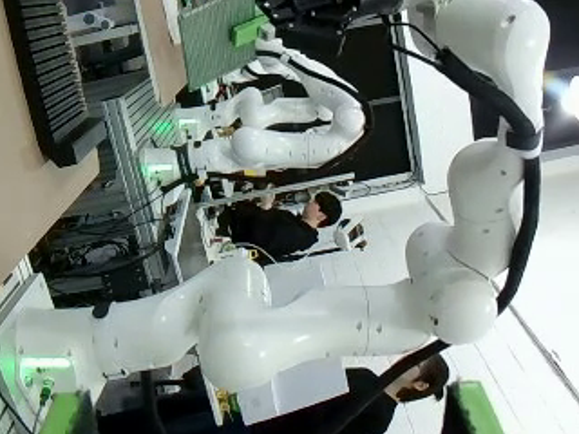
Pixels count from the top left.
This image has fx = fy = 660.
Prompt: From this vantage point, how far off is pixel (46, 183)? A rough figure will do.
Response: I'd say 85 cm.

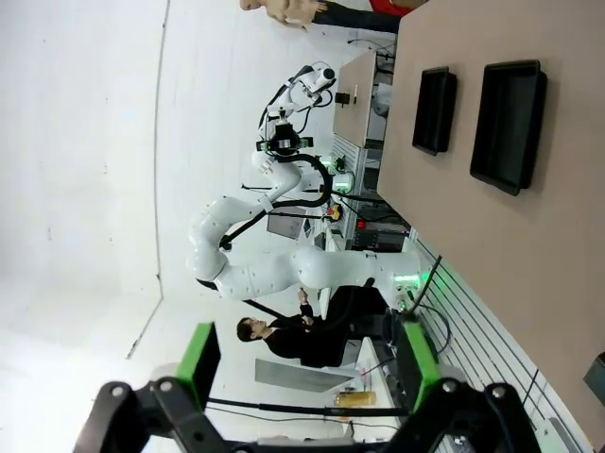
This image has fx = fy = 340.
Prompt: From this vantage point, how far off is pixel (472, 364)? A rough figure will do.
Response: I'd say 68 cm.

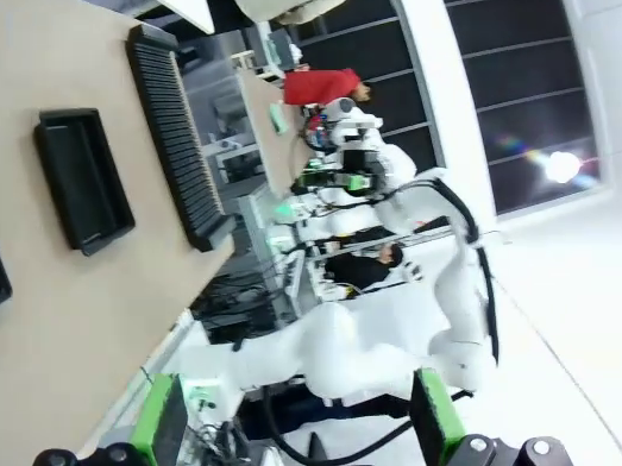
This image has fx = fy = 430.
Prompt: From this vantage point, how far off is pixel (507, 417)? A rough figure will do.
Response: I'd say 271 cm.

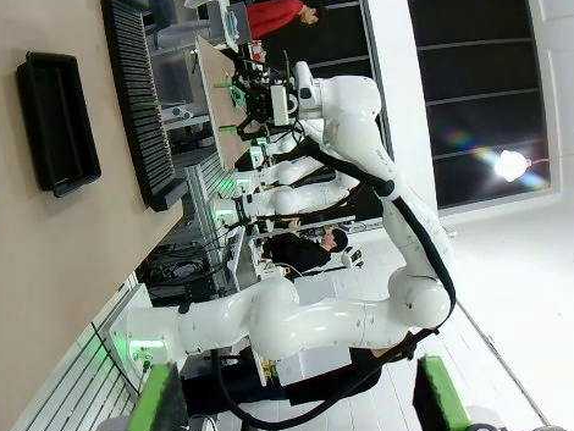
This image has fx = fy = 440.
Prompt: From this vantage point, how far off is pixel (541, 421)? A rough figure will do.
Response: I'd say 237 cm.

